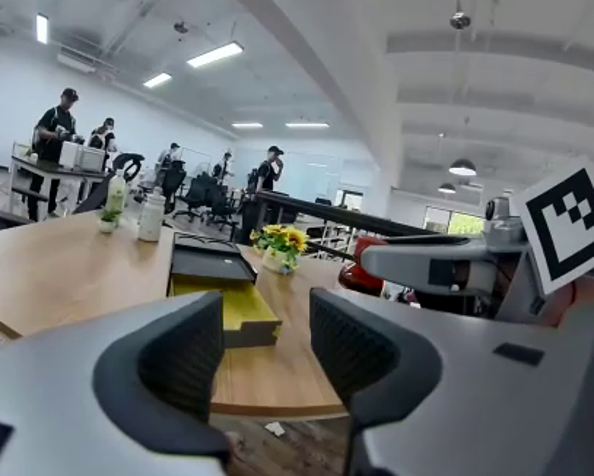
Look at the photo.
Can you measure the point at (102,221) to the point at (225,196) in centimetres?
Roughly 394.5 centimetres in a straight line.
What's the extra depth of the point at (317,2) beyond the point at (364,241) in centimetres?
I'd say 92.1 centimetres.
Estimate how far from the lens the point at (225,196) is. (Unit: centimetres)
Its depth is about 435.1 centimetres.
